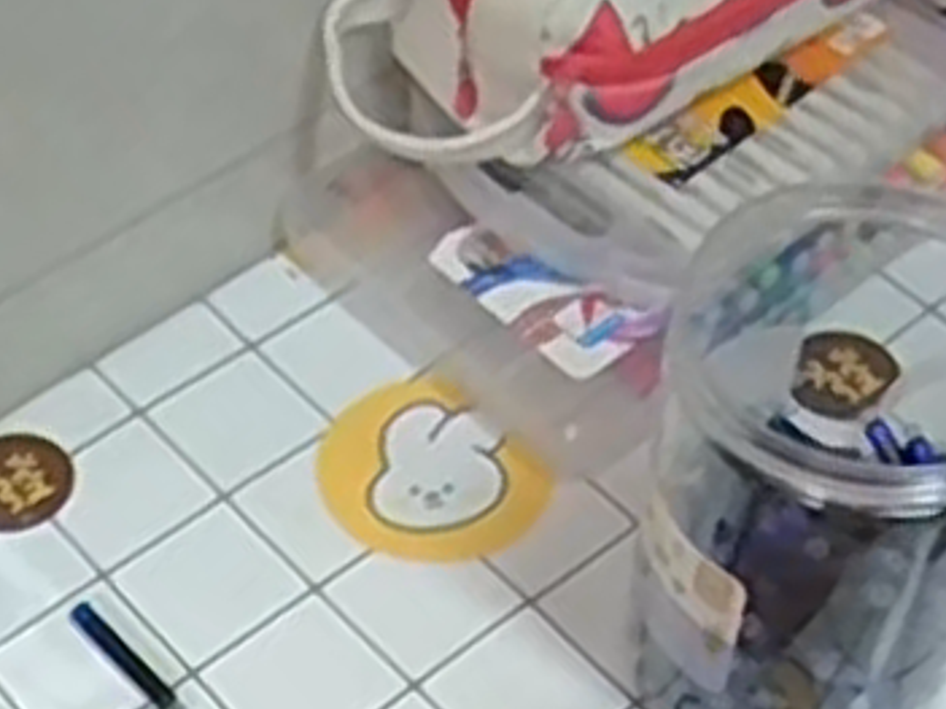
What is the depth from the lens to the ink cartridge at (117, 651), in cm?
54.0
